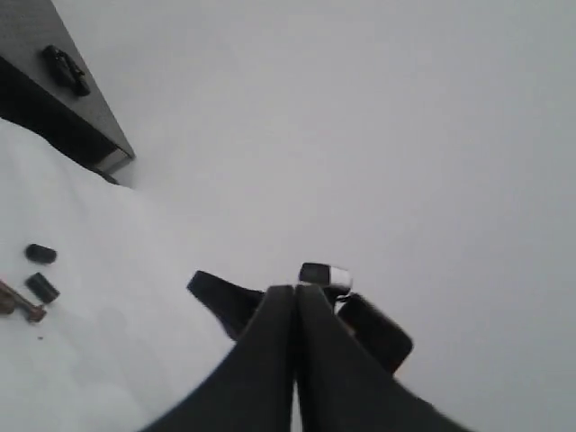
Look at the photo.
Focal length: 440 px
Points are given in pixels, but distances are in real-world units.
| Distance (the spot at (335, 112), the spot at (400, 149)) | 16.6 cm |
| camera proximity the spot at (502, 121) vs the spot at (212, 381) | the spot at (212, 381) |
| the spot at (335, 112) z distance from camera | 97.7 cm |
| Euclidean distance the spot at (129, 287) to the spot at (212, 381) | 73.7 cm |
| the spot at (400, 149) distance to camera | 92.8 cm |
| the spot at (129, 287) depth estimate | 75.4 cm |
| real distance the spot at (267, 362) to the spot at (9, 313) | 45.1 cm |
